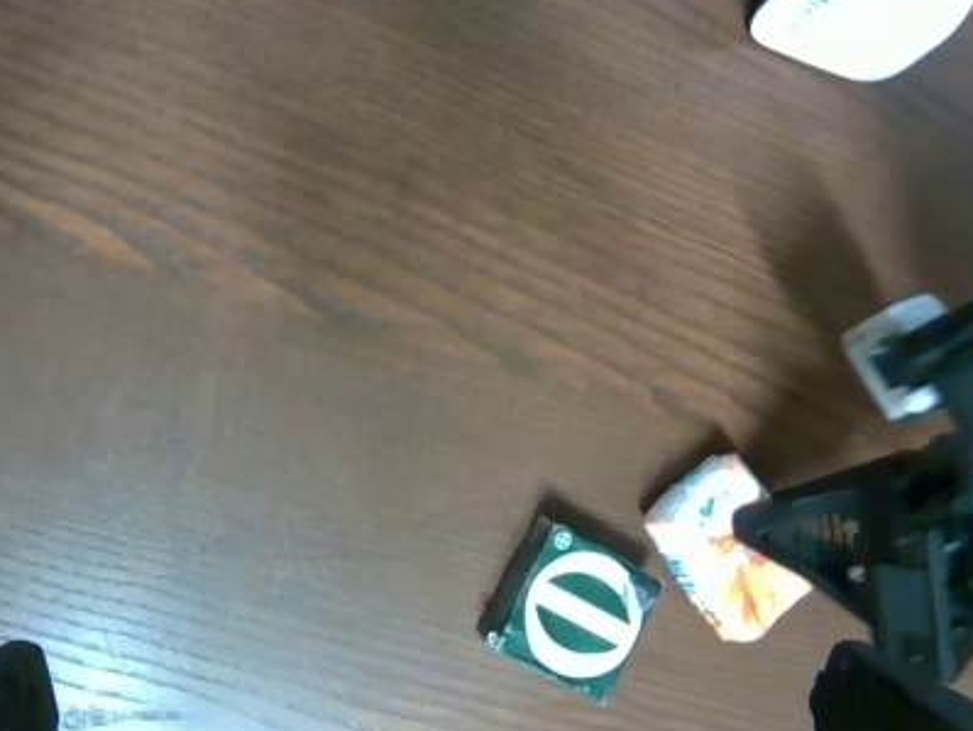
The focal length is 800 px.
breadth of the green packet = 66 millimetres
the green packet camera range = 354 millimetres
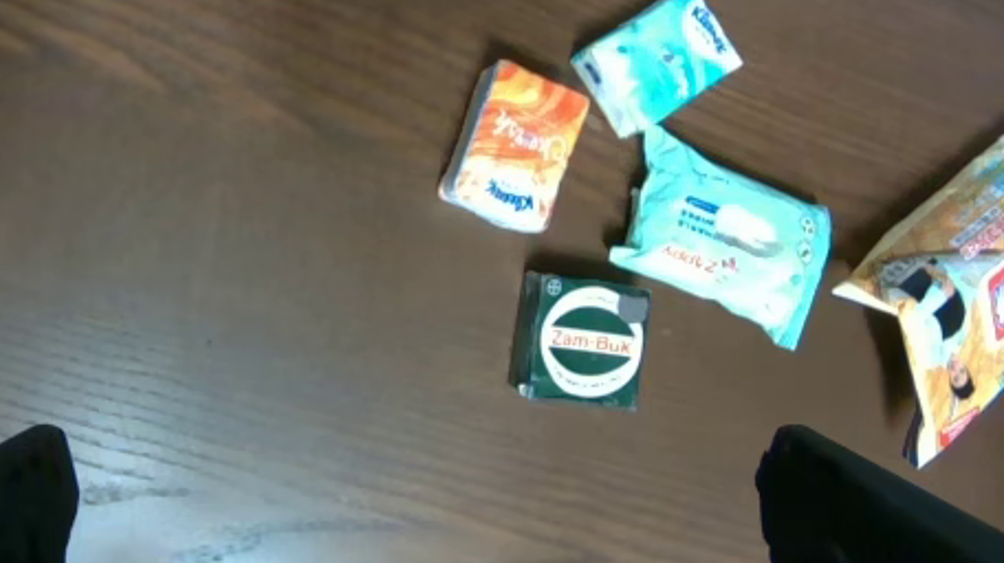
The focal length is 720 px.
breadth of the small teal pack at 648,69 = 51 millimetres
the teal wipes pouch at 729,238 camera range = 370 millimetres
